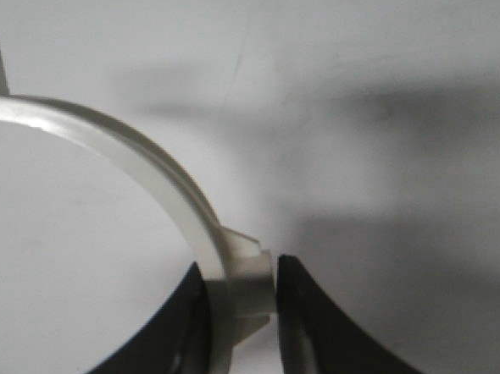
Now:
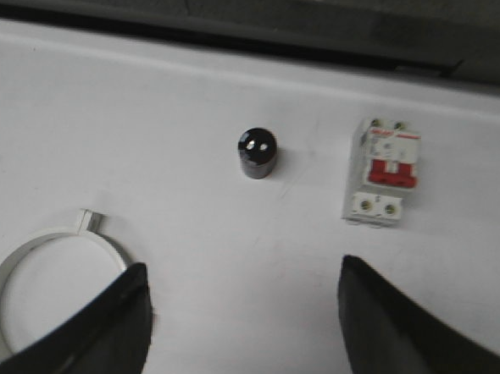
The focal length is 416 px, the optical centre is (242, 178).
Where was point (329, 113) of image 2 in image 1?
out of view
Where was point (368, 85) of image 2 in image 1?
out of view
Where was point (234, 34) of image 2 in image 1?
out of view
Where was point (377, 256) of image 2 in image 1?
[495, 20]
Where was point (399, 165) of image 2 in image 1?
out of view
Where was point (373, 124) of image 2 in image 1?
out of view
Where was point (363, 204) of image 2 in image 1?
out of view
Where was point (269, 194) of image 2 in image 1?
out of view
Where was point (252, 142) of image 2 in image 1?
out of view
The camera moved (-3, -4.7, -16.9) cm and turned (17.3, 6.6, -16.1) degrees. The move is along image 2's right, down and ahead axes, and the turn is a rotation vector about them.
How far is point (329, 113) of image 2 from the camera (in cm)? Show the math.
Same point in image 1: out of view, so can't triangulate
Depth ≈ 36.6 cm
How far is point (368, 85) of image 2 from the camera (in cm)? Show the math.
Same point in image 1: out of view, so can't triangulate
Depth ≈ 37.1 cm
